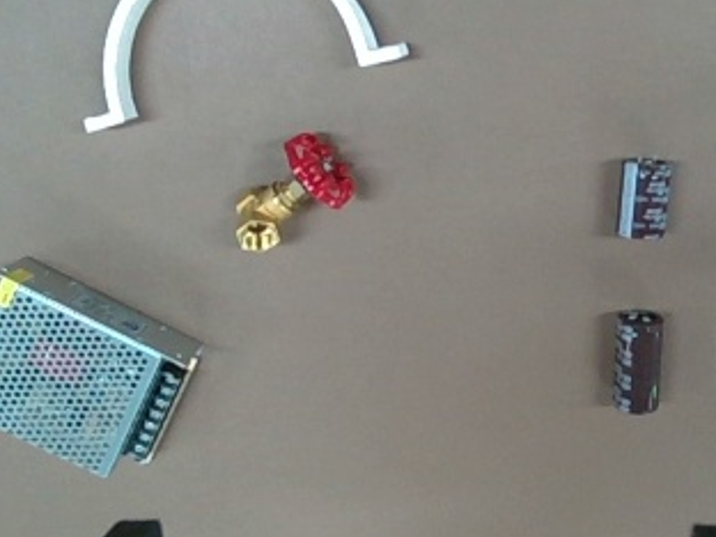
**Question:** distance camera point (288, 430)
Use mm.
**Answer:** 623 millimetres

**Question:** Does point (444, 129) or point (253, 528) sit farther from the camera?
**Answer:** Point (253, 528)

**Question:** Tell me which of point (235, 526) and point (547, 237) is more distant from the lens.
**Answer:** Point (235, 526)

